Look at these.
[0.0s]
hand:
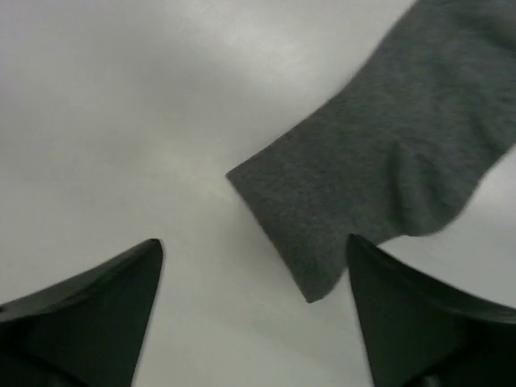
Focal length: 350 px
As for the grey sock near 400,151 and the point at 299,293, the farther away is the point at 299,293.
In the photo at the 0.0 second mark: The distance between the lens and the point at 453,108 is 18 cm.
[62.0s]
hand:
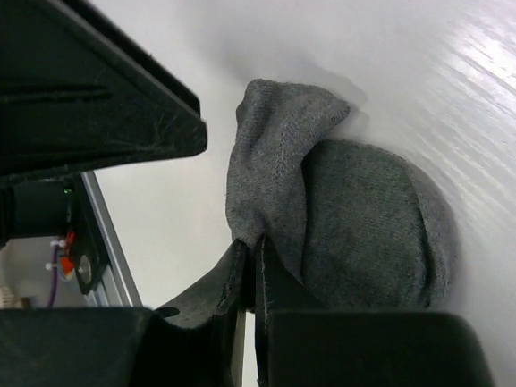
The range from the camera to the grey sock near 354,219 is 14 cm.
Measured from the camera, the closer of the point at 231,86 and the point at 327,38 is the point at 327,38.
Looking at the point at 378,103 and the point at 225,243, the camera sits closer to the point at 378,103.
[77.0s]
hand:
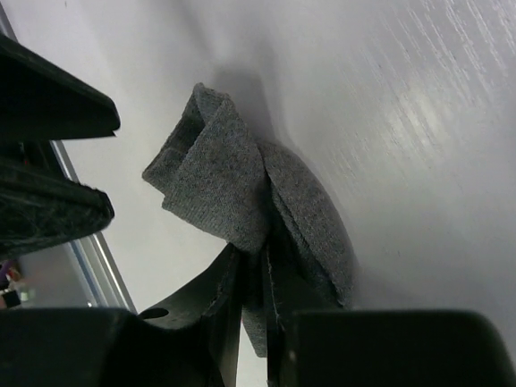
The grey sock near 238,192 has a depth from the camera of 13 cm.
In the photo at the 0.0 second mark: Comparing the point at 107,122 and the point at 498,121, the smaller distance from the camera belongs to the point at 498,121.
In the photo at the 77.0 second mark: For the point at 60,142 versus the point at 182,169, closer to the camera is the point at 182,169.
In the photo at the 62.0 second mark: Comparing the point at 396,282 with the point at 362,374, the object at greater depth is the point at 396,282.
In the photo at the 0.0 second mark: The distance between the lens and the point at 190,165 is 22 cm.
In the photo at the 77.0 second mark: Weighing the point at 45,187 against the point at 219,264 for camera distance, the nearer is the point at 45,187.
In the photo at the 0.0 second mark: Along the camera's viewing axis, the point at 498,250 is 20 cm out.
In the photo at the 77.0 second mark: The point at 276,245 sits 13 cm from the camera.
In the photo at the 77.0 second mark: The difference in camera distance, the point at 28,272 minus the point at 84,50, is 30 cm.
